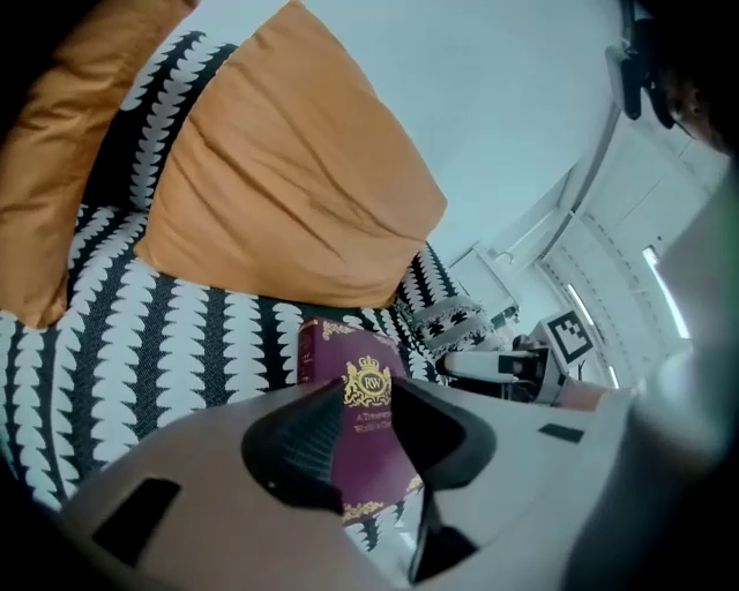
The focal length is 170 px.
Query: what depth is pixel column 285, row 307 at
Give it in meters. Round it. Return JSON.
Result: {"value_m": 0.25}
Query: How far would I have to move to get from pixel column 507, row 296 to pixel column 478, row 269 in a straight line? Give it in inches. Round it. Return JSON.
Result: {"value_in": 10}
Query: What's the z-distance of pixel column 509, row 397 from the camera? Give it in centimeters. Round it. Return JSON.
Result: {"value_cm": 17}
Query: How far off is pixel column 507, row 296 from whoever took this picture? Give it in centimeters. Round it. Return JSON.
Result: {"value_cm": 96}
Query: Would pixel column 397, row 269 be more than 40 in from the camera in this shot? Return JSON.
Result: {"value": false}
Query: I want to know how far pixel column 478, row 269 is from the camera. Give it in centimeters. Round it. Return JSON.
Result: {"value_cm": 109}
